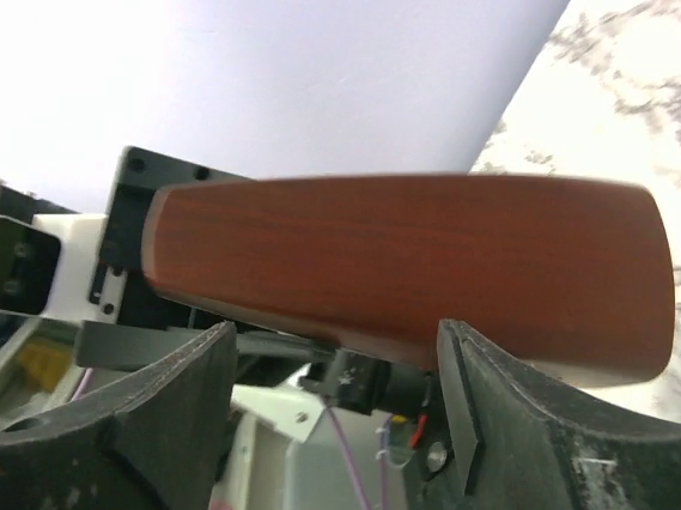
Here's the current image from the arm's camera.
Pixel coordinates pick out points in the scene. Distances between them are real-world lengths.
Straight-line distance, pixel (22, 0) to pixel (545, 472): 76.1 centimetres.
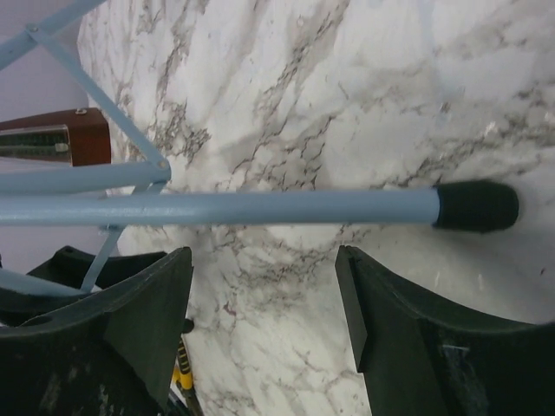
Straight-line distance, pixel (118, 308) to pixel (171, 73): 32.6 centimetres.
